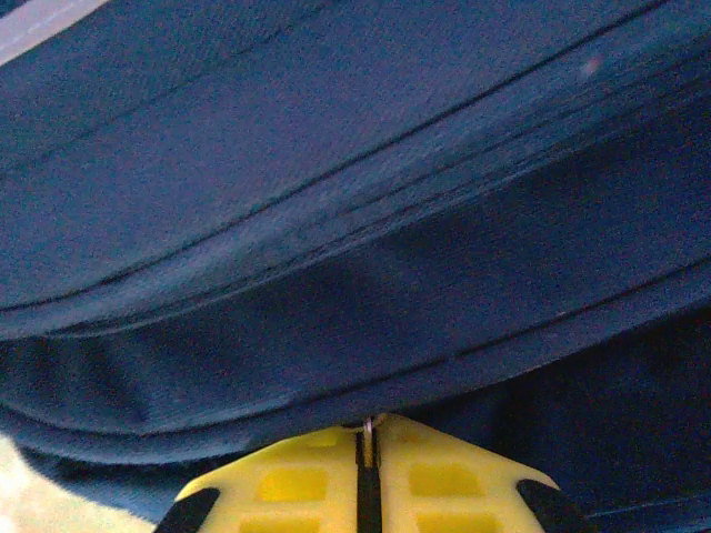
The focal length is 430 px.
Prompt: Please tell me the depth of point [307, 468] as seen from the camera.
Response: 7.0 cm

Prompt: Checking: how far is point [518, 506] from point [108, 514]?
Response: 18.1 cm

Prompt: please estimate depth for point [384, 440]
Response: 7.7 cm

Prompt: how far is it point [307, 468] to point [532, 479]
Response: 3.5 cm

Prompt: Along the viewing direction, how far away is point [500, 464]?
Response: 6.8 cm

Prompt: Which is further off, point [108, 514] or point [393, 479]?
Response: Point [108, 514]

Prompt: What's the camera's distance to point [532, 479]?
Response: 6.3 cm

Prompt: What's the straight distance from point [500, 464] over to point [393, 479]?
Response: 1.7 cm

